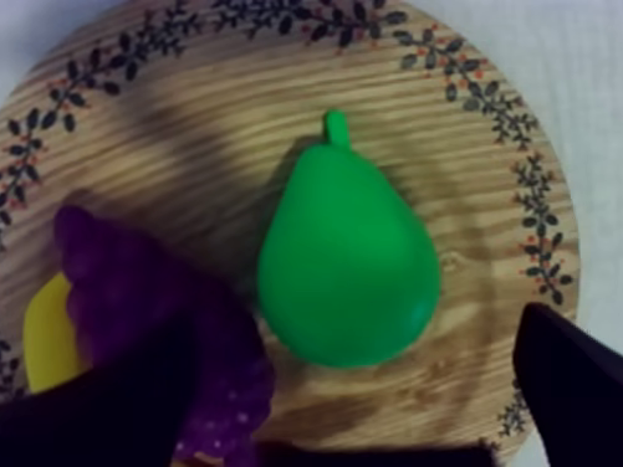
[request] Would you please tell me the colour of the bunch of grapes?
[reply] The bunch of grapes is purple.
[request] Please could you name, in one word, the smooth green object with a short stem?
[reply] Pear
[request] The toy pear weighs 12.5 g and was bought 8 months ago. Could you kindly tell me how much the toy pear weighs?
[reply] 12.5 g
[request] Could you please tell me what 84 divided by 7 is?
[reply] It is 12.
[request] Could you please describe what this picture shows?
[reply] Toy fruit, including a green pear and a bunch of purple grapes, sits on a round wood-grain surface with a leafy border, with dark gripper parts at the edge of the view.
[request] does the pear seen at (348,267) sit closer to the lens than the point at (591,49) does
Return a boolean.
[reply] true
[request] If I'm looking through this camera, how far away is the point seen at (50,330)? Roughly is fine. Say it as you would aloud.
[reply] eighteen centimetres
